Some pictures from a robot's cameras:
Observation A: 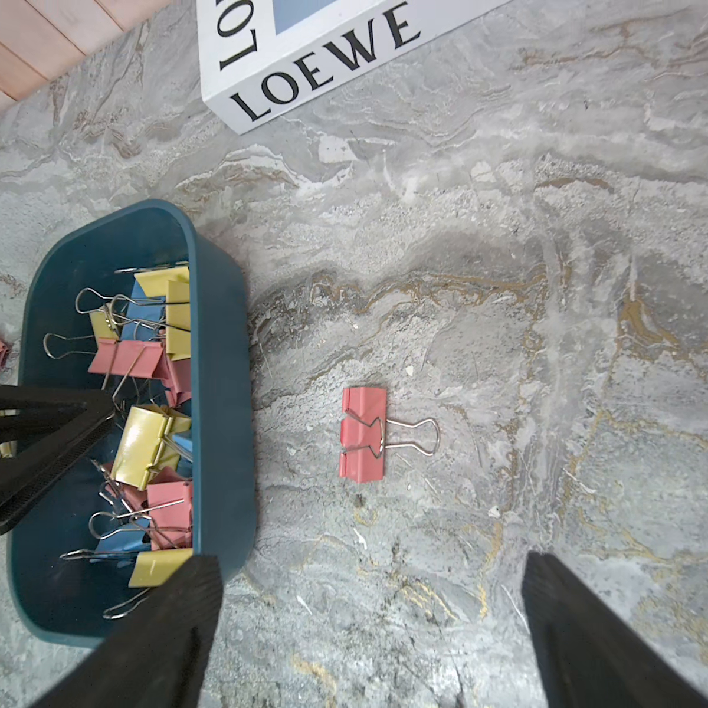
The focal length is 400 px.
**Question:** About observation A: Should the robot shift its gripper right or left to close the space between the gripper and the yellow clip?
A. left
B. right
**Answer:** A

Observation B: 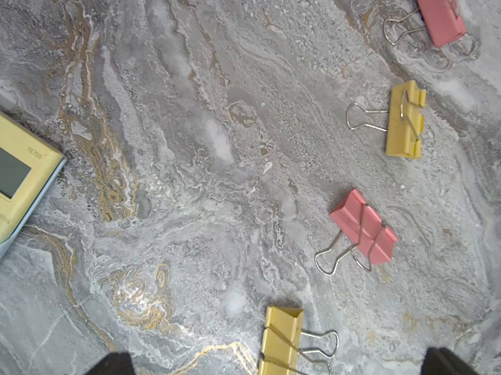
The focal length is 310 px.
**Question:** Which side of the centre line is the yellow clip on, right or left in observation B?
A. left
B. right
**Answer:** B

